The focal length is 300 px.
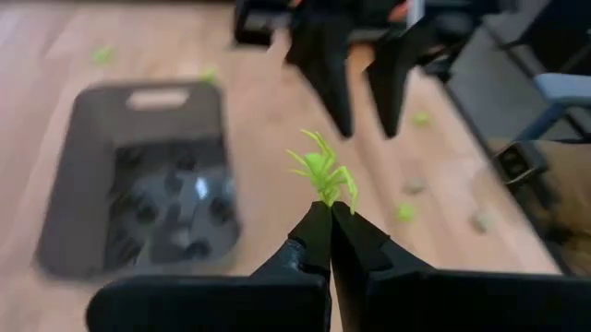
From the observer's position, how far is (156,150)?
0.35 meters

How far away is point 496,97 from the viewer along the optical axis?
1.90 meters

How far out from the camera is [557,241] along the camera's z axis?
0.35 metres

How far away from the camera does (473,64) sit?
2.09 meters

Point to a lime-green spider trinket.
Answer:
[322, 172]

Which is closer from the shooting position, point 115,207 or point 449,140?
point 115,207

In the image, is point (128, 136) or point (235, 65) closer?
point (128, 136)

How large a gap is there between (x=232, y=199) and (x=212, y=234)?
0.04 metres

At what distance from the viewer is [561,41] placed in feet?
6.04

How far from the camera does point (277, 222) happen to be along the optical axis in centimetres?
32.3

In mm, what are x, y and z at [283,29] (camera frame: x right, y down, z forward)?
(-10, -96, 206)

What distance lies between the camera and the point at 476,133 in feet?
1.47

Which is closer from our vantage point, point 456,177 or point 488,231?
point 488,231

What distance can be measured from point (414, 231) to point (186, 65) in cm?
39.3

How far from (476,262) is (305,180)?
209 millimetres

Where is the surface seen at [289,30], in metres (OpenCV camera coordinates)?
(-0.006, -0.095, 0.205)

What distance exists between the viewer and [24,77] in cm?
39.4

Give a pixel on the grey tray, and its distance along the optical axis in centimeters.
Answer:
[166, 212], 31.1 centimeters

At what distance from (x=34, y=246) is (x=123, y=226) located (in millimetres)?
78
